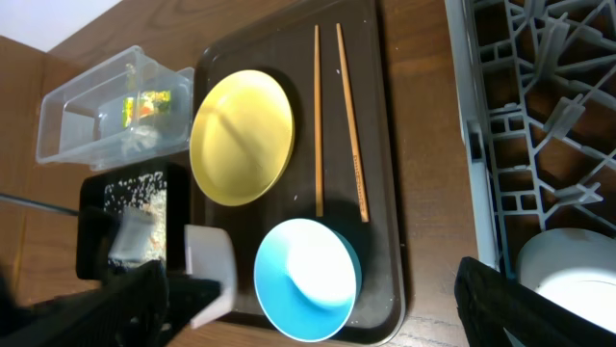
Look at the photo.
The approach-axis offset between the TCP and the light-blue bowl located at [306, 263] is 21.2 centimetres.
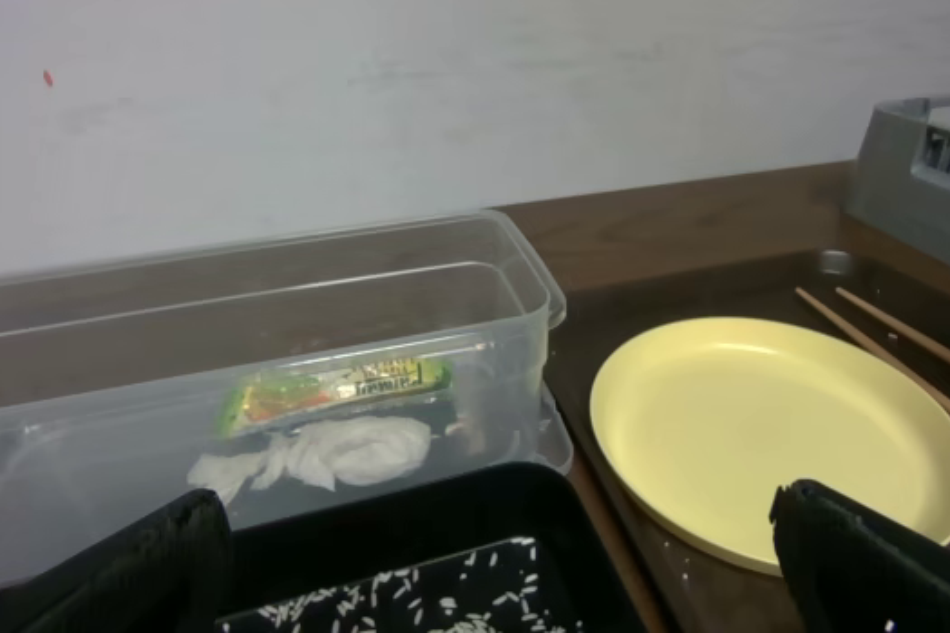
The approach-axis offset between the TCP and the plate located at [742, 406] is 21.2 centimetres.
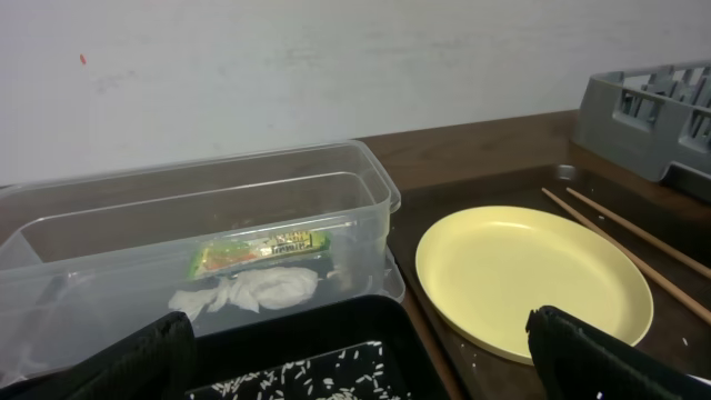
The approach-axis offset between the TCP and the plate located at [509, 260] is 21.2 centimetres.
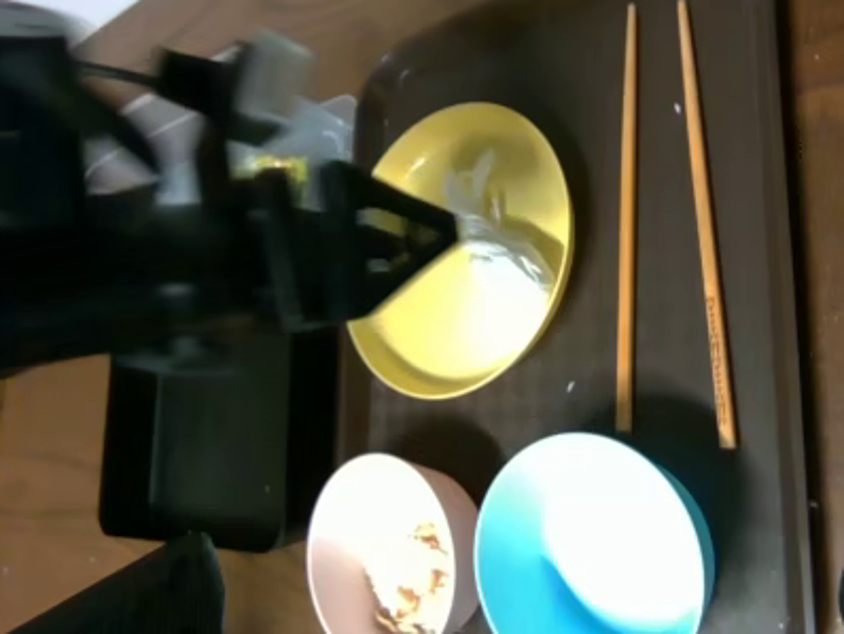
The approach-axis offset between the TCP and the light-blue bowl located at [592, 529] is 21.2 centimetres.
